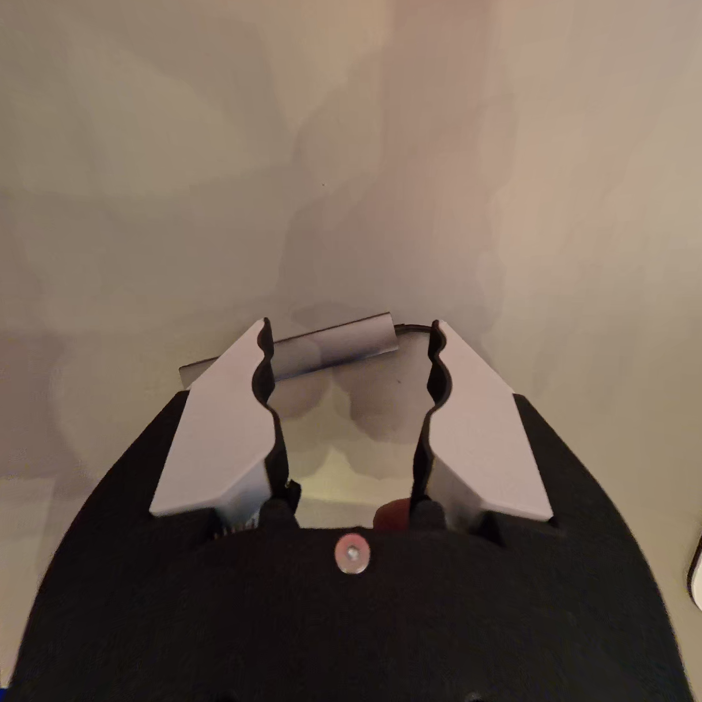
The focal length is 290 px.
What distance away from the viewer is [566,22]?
0.143 m

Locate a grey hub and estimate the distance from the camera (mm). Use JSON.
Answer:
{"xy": [338, 349], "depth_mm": 165}

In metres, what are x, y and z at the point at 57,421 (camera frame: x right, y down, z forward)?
(-0.177, 0.042, 0.178)

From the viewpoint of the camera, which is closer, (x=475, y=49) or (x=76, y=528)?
(x=76, y=528)

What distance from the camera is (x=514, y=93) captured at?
0.148m

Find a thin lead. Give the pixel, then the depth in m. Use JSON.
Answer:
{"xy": [412, 327], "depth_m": 0.163}

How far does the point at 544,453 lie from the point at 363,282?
11.8 cm

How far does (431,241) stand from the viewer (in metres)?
0.159

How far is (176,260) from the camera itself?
164 millimetres

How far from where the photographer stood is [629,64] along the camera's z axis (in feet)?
0.474

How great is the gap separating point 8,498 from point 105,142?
0.223 meters

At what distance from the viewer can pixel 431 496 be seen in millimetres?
74

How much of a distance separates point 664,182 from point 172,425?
0.805ft

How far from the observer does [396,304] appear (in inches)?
6.47

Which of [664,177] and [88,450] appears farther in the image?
[88,450]

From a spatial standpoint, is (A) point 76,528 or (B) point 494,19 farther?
(B) point 494,19

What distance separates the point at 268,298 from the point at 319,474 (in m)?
0.109

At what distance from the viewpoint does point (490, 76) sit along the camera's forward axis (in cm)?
14.7

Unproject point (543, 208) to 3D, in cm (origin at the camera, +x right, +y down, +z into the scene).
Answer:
(10.1, -7.5, 15.5)
